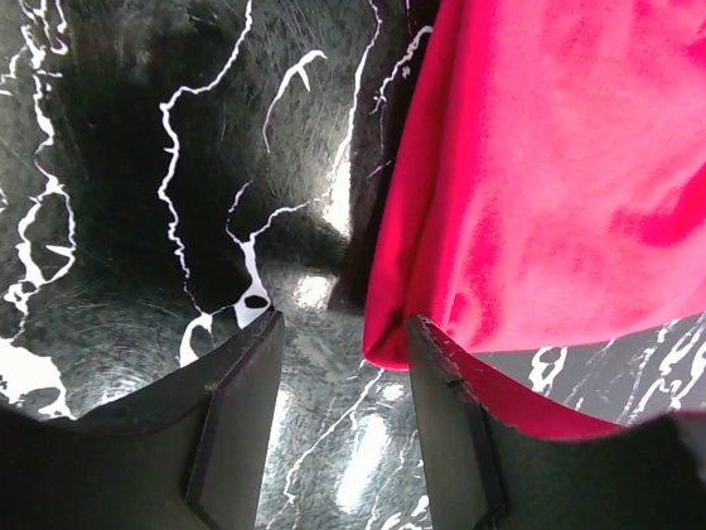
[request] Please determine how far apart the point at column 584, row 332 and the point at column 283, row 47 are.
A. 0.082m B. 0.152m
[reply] B.
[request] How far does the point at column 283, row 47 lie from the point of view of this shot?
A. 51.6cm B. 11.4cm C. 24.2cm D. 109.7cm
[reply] B.
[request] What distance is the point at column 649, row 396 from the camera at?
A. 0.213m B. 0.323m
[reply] B.
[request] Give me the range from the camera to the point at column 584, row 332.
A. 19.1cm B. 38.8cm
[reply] A.
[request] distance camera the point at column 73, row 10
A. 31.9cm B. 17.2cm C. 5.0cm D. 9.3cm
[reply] D.
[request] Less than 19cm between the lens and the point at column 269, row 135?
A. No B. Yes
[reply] B.
